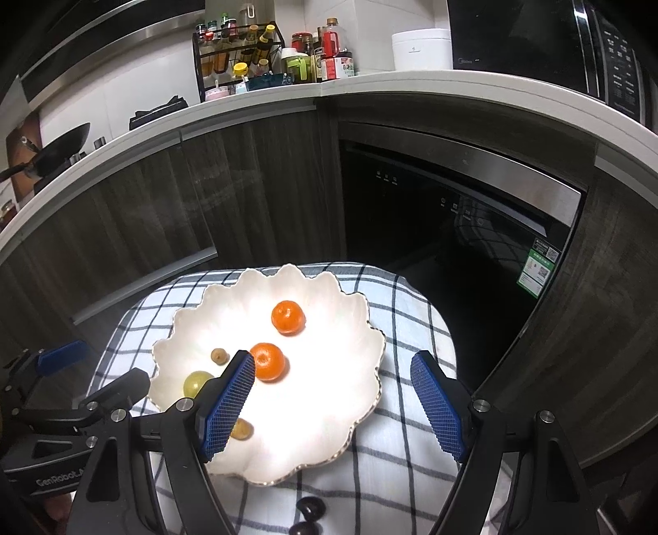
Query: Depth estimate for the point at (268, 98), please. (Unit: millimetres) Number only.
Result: 476
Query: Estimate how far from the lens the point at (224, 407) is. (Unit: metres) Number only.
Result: 0.079
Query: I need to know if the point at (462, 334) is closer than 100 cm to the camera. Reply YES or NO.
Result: YES
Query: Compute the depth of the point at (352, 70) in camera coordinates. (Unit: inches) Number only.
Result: 22.1
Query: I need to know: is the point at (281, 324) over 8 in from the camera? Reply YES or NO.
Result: YES
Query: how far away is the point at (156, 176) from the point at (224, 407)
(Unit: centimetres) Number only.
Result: 62.6
